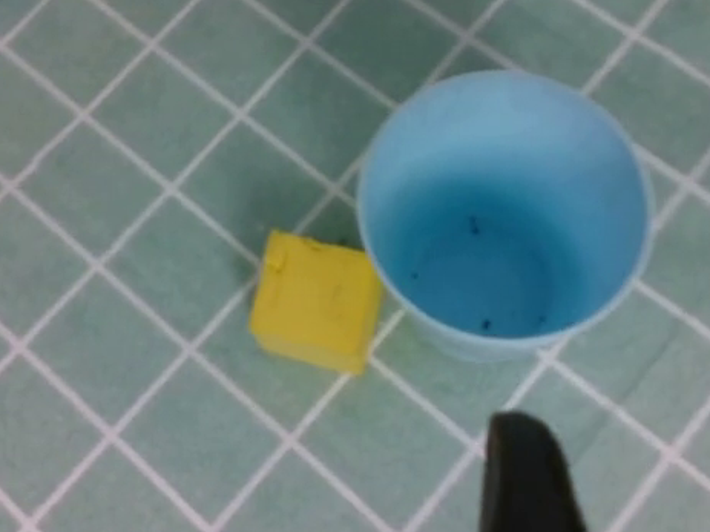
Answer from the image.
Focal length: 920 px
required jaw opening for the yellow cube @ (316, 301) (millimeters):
44
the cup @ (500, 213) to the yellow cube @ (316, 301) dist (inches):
3.2
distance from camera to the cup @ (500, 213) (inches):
13.8
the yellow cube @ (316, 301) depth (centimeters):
32.2
